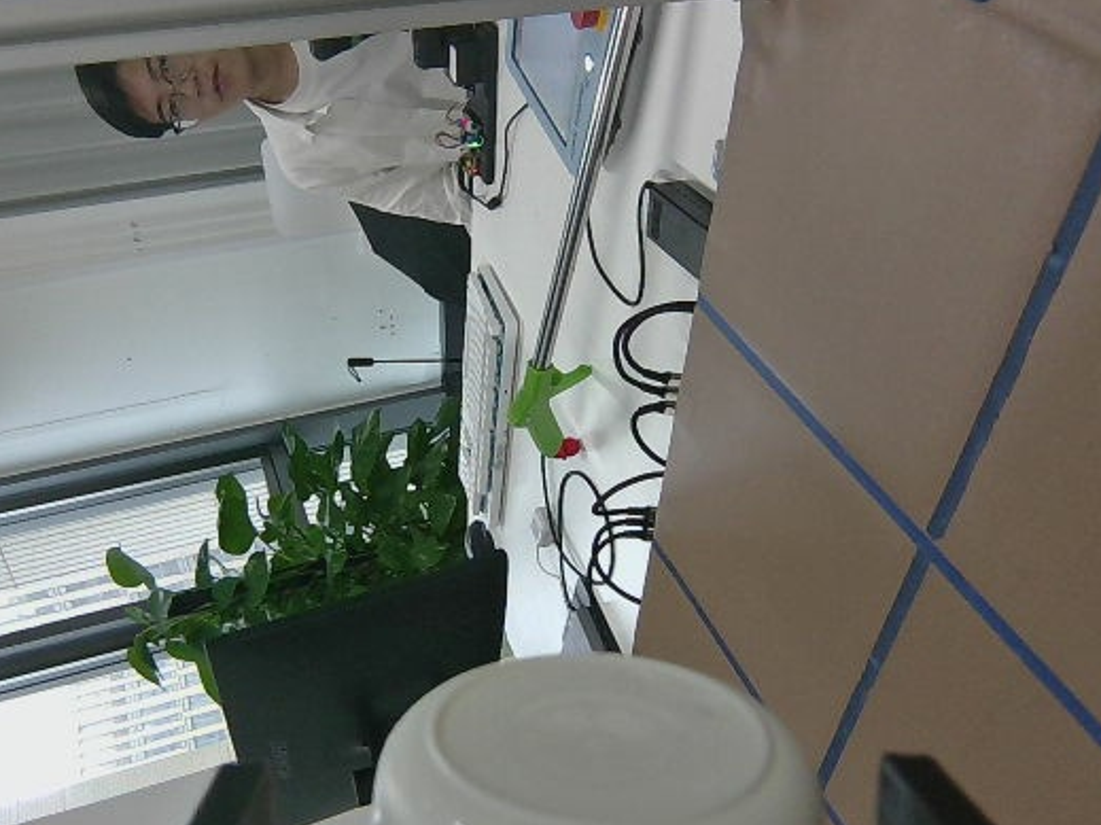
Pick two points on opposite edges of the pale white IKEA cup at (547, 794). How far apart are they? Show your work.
True size ≈ 5.7 cm
Endpoints: (374, 794), (817, 794)
Size in pixels = 817 - 374 = 443 px
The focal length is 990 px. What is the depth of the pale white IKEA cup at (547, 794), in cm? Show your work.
Distance = focal length · true size / size in pixels = 990 · 5.7 / 443 = 12.7 cm
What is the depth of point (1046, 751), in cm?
45.2
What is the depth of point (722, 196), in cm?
60.7
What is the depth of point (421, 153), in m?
1.595
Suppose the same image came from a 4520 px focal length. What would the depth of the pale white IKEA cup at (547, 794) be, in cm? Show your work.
Distance = focal length · true size / size in pixels = 4520 · 5.7 / 443 = 58.2 cm
